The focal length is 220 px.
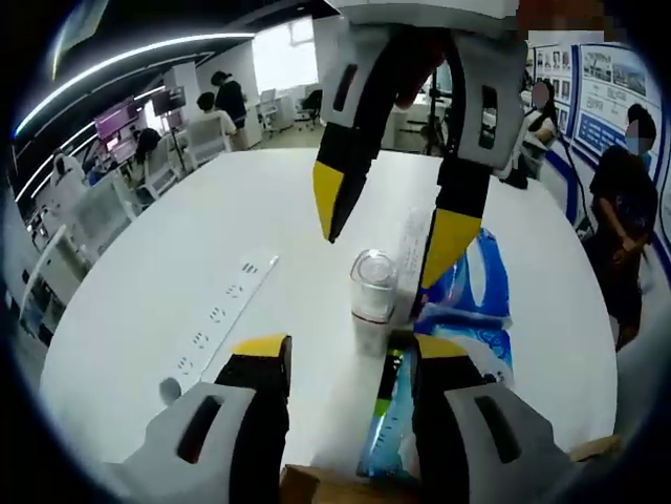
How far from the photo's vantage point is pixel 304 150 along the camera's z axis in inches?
25.29

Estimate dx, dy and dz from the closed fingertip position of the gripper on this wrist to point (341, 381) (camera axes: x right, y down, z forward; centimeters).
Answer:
(-0.1, 7.6, 6.2)

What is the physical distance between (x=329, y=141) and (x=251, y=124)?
421.2cm

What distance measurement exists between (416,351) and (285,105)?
16.060 feet

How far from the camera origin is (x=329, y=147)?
0.354 feet

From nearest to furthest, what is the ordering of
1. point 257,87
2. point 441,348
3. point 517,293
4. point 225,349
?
point 441,348 → point 225,349 → point 517,293 → point 257,87

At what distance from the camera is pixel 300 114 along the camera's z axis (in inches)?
149.84

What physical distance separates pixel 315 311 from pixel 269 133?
15.070ft

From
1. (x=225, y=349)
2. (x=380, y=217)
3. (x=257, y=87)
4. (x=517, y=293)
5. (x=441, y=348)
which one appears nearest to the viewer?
(x=441, y=348)

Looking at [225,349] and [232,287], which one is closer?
[225,349]

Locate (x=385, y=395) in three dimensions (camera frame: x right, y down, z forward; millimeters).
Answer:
(36, 132, 169)

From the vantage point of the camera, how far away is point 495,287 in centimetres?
18.0

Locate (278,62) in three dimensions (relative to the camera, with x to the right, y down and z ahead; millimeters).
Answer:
(-1445, -4033, 3449)

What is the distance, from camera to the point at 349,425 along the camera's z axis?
0.504 ft

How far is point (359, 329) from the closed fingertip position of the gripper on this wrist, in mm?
43

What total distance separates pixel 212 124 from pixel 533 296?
9.254 ft

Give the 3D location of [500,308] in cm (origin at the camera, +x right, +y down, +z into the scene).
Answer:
(14.4, 5.5, 16.6)

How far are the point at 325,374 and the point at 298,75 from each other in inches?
203.88

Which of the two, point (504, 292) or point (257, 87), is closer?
point (504, 292)

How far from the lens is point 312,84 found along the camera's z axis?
3.57m

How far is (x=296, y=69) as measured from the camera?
3.53 m

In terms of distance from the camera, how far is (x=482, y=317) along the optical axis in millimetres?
164

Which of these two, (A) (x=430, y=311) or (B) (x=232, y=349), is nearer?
(A) (x=430, y=311)

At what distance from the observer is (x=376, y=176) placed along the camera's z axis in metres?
0.47

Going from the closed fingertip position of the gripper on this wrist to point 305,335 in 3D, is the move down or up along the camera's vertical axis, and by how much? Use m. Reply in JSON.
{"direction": "down", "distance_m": 0.042}

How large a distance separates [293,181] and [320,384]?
0.42 metres

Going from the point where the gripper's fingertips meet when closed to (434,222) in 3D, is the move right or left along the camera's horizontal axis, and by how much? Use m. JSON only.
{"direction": "right", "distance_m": 0.042}
